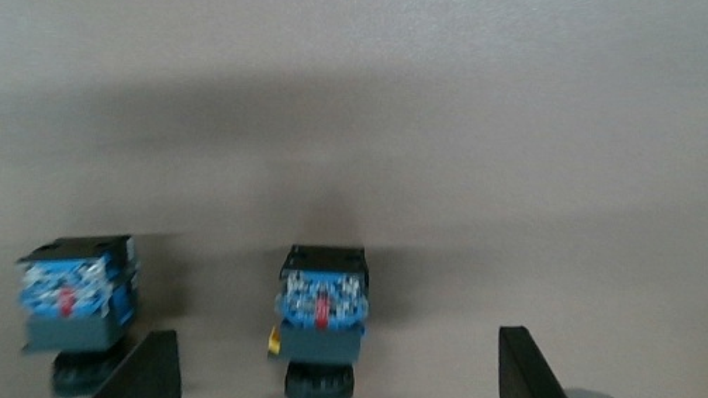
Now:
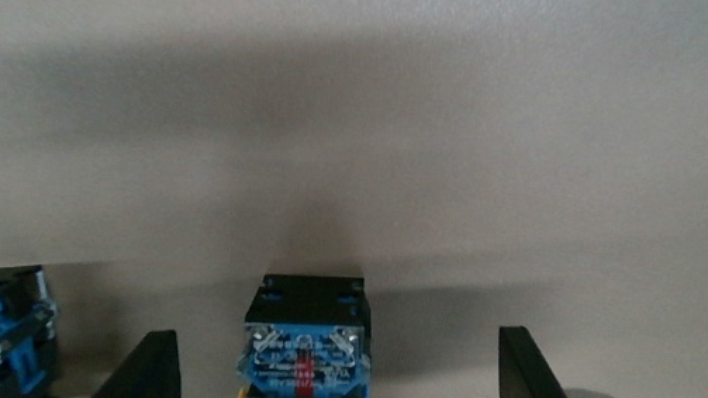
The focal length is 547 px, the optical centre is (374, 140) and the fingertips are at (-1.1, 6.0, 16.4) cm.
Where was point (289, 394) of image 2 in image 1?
[310, 325]
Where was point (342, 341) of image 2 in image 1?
[349, 286]
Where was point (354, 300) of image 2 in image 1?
[357, 260]
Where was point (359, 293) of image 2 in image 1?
[361, 257]
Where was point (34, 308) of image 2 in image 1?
[126, 265]
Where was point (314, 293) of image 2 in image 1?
[328, 255]
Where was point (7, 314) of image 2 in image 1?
[113, 264]
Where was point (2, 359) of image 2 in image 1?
[111, 294]
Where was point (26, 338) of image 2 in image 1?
[122, 284]
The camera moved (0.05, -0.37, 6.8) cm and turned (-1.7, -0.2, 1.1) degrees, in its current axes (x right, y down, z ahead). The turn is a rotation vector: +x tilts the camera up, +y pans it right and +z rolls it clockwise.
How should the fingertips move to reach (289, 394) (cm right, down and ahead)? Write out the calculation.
In image 1: (310, 325)
Lens distortion: small
Corrected for the turn = (310, 325) rotated by (1.7, 0.2, -1.1) degrees = (316, 308)
Disparity in y = 308 - 394 = -86 px
Pixels from centre = 308 - 140 = 168 px
Depth = (focal length * move down - pixels from centre * move ahead) / disparity = (547 * (-0.37) - 168 * 6.8) / (-86) = (-202.39 - 1142.4) / (-86) = -1344.79 / (-86) = 15.6 cm
Right of the camera = (x - centre x) * depth / focal length = (289 - 374) * 15.6 / 547 = -2.4 cm
Down from the camera = (y - centre y) * depth / focal length = (394 - 140) * 15.6 / 547 = 7.2 cm
From the fingertips = (right, down, depth) - fingertips = (-2.4, 7.2, 15.6) - (-1.1, 6.0, 16.4) = (-1.3, 1.2, -0.8) cm
Would the fingertips close on that exact spot? maybe
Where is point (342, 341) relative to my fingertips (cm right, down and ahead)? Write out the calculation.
In image 1: (349, 286)
Lens distortion: small
Corrected for the turn = (349, 286) rotated by (1.7, 0.2, -1.1) degrees = (354, 269)
Disparity in y = 269 - 341 = -72 px
Pixels from centre = 269 - 140 = 129 px
Depth = (focal length * move down - pixels from centre * move ahead) / disparity = (547 * (-0.37) - 129 * 6.8) / (-72) = (-202.39 - 877.2) / (-72) = -1079.59 / (-72) = 15.0 cm
Right of the camera = (x - centre x) * depth / focal length = (342 - 374) * 15.0 / 547 = -0.9 cm
Down from the camera = (y - centre y) * depth / focal length = (341 - 140) * 15.0 / 547 = 5.5 cm
From the fingertips = (right, down, depth) - fingertips = (-0.9, 5.5, 15.0) - (-1.1, 6.0, 16.4) = (0.2, -0.5, -1.4) cm
Would the fingertips close on that exact spot? yes
